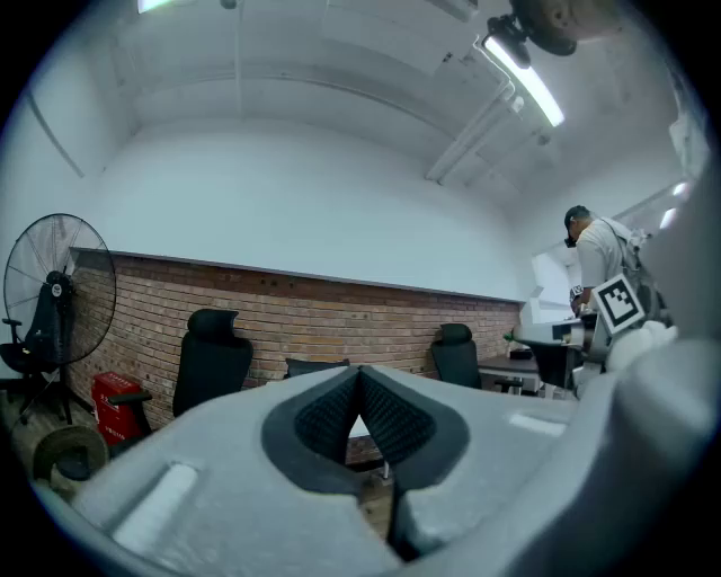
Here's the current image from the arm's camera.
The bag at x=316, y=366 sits 71 centimetres from the camera.
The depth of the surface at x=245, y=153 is 101 centimetres.
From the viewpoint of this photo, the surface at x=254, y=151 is 105 centimetres away.
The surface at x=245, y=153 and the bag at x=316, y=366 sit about 165 centimetres from each other.
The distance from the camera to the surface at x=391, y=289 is 132 centimetres.
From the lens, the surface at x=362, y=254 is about 115 centimetres away.
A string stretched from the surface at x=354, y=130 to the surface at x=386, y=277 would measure 165 centimetres.
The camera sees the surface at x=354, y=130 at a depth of 144 centimetres.
